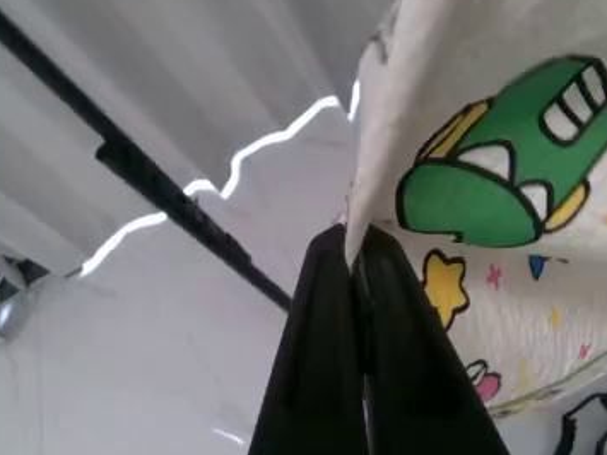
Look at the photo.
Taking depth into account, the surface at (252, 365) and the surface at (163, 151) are 0.62 meters apart.
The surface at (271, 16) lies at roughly 1.36 meters from the camera.
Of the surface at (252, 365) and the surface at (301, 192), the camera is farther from the surface at (301, 192).
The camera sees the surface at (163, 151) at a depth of 1.50 meters.
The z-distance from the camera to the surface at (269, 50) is 1.43 meters.
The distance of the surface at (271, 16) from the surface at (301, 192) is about 0.44 meters.
